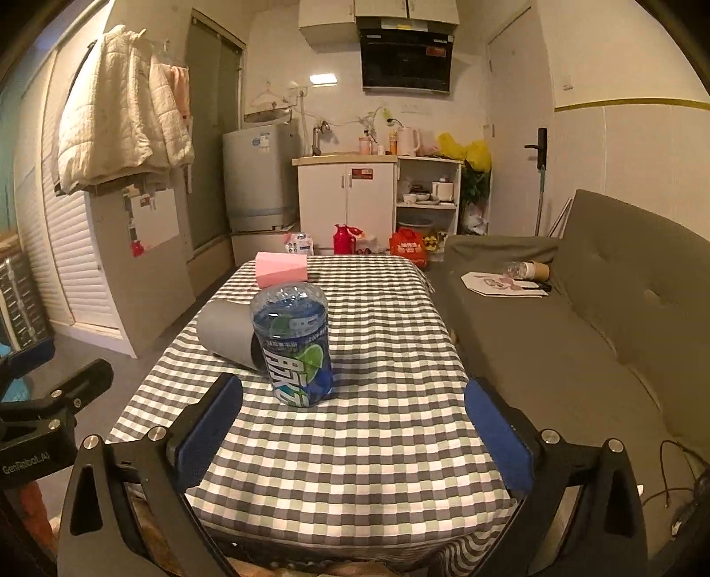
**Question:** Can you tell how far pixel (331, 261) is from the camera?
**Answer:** roughly 61.3 cm

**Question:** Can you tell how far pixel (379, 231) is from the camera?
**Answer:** roughly 194.7 cm

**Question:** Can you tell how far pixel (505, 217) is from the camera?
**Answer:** roughly 170.1 cm

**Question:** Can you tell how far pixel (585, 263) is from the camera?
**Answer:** roughly 74.4 cm

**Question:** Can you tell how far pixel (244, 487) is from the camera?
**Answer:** roughly 16.8 cm

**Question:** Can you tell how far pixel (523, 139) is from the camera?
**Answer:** roughly 127.2 cm

